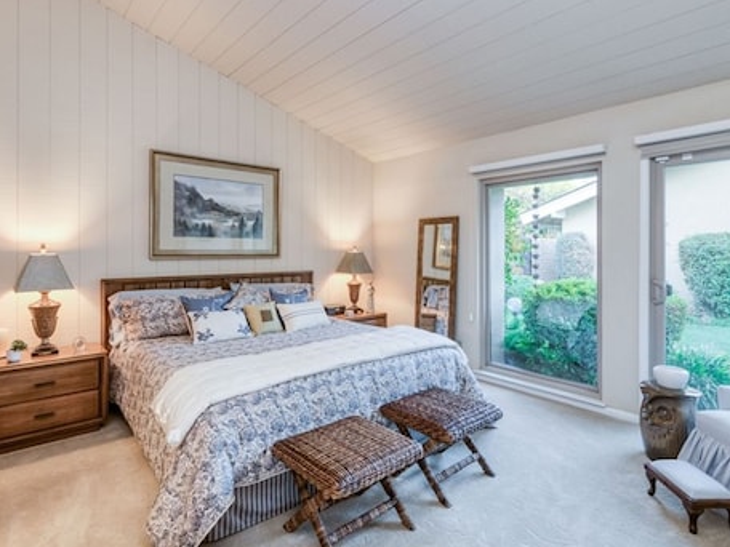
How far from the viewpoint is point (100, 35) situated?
359 cm

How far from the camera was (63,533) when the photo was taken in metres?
2.22

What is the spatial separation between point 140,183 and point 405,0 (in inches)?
106

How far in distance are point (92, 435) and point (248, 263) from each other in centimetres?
198

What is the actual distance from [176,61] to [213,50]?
388 mm

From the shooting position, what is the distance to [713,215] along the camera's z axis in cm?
313

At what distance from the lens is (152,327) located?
353 cm

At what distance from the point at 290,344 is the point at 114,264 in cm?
178

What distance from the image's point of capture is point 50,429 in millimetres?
3160

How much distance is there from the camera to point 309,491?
2.20 metres

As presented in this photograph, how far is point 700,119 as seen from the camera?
3.00 metres

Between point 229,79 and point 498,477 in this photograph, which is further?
point 229,79

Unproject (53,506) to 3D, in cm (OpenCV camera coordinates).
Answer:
(-164, 122, 244)

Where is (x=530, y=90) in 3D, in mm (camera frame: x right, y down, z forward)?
(1317, -1461, 3420)

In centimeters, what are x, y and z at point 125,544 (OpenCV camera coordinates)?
(-110, 124, 214)

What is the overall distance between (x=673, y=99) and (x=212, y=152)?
3.89 m

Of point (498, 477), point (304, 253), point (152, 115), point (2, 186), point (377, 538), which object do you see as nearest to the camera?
point (377, 538)

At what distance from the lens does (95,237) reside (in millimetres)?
3692

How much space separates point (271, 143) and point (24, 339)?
2.74m

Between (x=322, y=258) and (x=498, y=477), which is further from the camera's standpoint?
(x=322, y=258)

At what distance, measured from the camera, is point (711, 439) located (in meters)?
2.47

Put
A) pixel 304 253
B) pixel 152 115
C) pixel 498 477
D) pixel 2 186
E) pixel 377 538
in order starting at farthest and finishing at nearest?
pixel 304 253 → pixel 152 115 → pixel 2 186 → pixel 498 477 → pixel 377 538
